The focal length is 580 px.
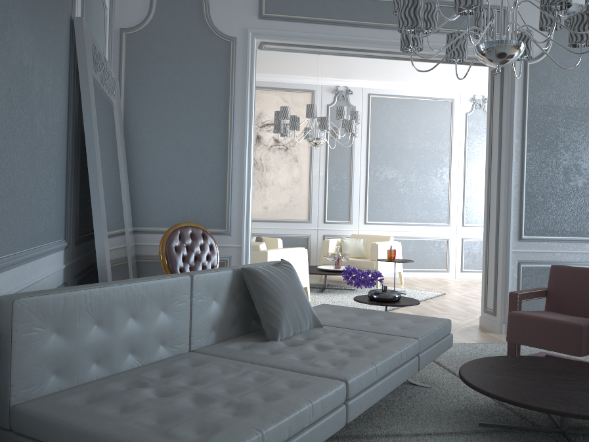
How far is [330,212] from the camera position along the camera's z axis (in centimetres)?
812

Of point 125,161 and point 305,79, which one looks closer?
point 125,161

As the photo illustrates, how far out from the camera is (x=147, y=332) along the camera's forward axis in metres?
2.14

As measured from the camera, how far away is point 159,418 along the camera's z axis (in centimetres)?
161

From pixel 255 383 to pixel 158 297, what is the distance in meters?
0.51

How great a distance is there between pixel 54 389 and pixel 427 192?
716 centimetres

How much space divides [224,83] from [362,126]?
4.24 metres

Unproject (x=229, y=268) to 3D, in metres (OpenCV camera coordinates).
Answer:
(-0.29, 0.21, 2.60)

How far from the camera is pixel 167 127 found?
4142mm

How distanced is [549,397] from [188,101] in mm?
2988

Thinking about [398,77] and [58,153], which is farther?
[398,77]

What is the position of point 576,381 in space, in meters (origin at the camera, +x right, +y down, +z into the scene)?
(1.22, 0.69, 2.56)

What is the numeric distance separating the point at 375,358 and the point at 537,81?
3284mm

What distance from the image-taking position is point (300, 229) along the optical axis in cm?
805

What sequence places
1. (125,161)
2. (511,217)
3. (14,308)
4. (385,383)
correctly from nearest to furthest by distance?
(14,308) < (385,383) < (125,161) < (511,217)

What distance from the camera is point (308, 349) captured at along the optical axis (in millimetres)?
2415

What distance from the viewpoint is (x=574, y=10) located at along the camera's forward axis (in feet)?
15.4

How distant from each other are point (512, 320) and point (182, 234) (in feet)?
7.08

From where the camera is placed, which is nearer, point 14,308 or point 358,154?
point 14,308

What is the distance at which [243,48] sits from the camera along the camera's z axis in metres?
4.22

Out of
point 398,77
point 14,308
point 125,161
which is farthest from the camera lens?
point 398,77

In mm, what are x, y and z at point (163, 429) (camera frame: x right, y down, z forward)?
(-339, 542, 1517)

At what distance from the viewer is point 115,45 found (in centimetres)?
406
